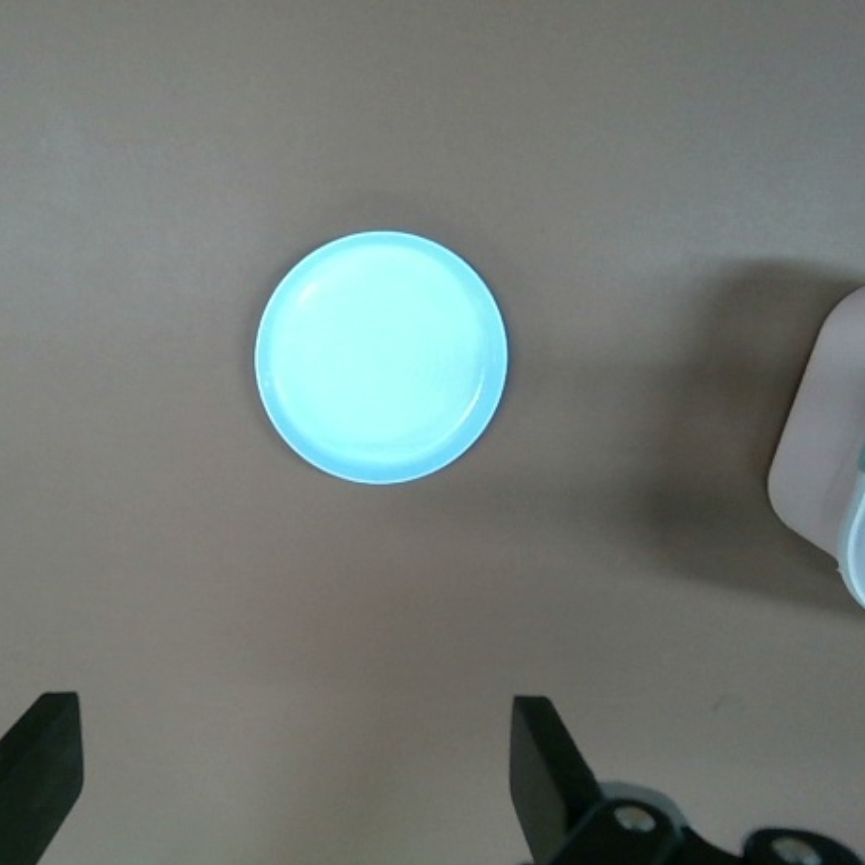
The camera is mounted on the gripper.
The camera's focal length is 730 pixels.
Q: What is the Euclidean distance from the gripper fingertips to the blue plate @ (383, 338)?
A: 41.5 centimetres
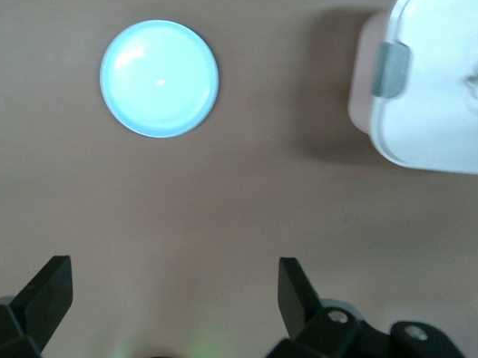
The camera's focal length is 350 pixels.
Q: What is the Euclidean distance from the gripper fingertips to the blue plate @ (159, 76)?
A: 44.5 centimetres
